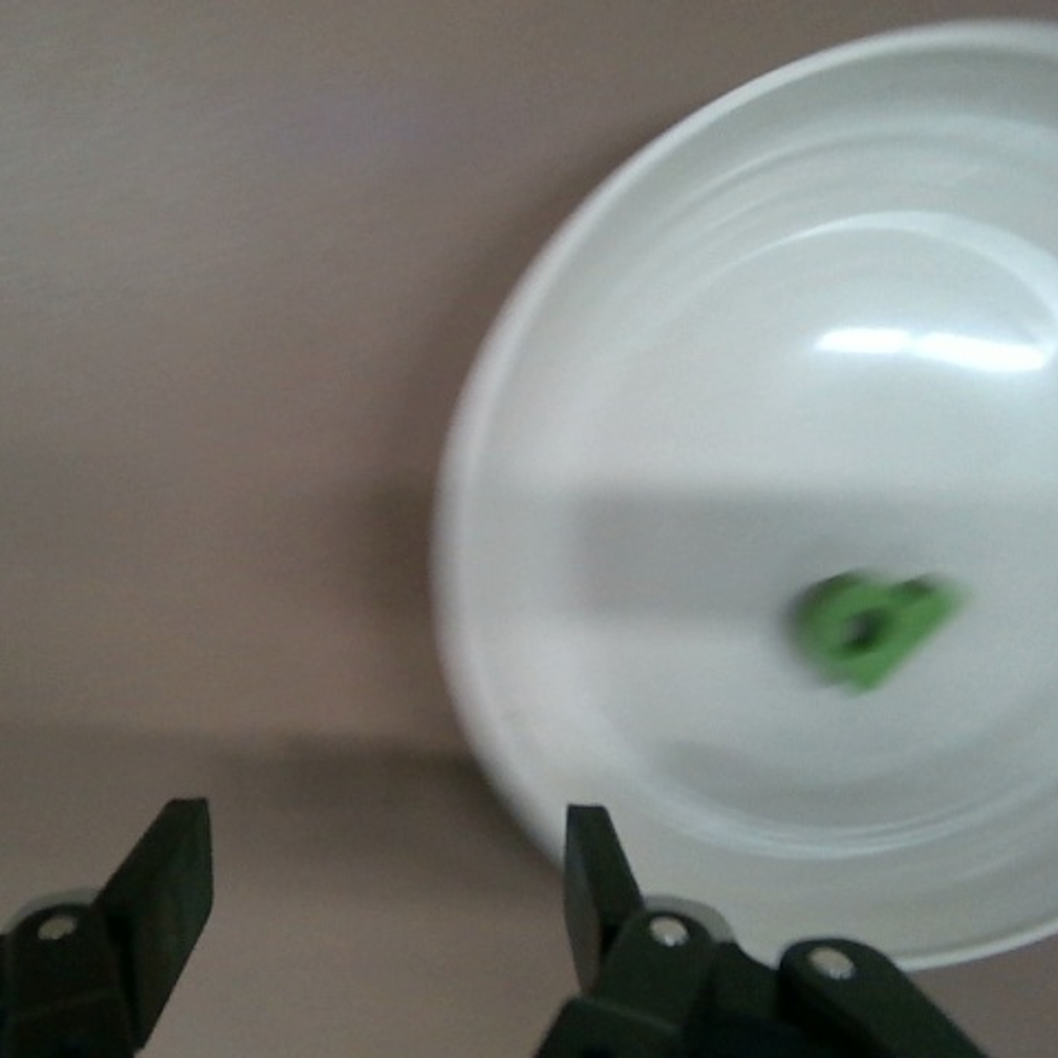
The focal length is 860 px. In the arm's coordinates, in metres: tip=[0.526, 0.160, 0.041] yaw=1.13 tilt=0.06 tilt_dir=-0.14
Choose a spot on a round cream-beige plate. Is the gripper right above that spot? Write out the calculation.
Round cream-beige plate: pixel (970, 245)
Spot straight below the gripper: (399, 746)
Gap right in the image ≈ 0.125 m
Gap up in the image ≈ 0.115 m
Image right, in the arm's axes = (cos(yaw), sin(yaw)) = (cos(1.13), sin(1.13)) = (0.427, 0.904)
Image up, in the arm's axes = (-sin(yaw), cos(yaw)) = (-0.904, 0.427)
Move = gap right * image right + gap up * image up = 0.125 * (0.427, 0.904) + 0.115 * (-0.904, 0.427) = (-0.051, 0.162) m
Goal = tip + move = (0.526, 0.160) + (-0.051, 0.162) = (0.475, 0.322) m
Length of the move = sqrt((-0.051)^2 + 0.162^2) = 0.170 m
Lined up (within 0.02 m)? 0.170 >= 0.02, so no
